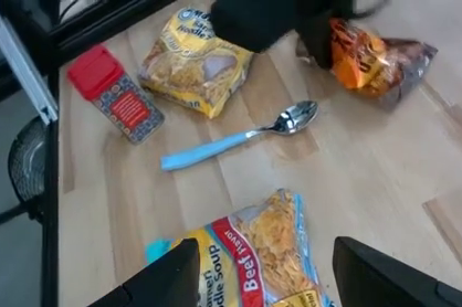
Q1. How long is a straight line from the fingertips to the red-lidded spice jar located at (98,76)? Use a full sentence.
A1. The gap between the jaw tips and the red-lidded spice jar located at (98,76) is about 290 mm.

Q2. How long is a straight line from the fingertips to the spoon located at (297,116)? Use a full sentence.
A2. The gap between the jaw tips and the spoon located at (297,116) is about 230 mm.

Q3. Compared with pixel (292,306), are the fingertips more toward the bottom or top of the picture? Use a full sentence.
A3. The fingertips are closer to the top edge than pixel (292,306).

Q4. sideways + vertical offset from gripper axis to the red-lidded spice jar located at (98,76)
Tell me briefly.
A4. Move 140 mm to the left and 43 mm up.

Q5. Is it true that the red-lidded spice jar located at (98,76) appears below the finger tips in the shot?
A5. No.

